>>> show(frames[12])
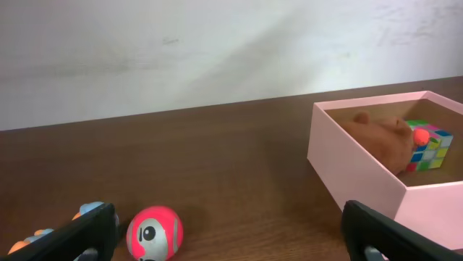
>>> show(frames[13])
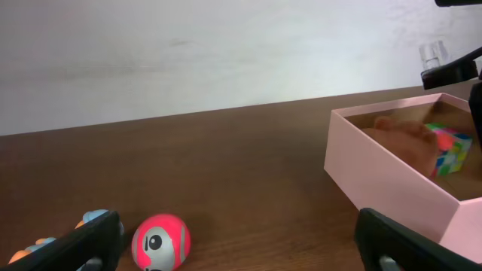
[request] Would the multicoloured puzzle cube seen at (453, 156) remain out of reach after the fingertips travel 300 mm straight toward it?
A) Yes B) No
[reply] A) Yes
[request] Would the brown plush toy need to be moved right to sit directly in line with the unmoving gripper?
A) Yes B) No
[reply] B) No
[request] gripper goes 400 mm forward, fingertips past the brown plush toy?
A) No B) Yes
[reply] B) Yes
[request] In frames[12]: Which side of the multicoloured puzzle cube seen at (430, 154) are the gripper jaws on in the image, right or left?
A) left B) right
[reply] A) left
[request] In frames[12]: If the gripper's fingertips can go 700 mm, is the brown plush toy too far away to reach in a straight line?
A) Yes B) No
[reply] B) No
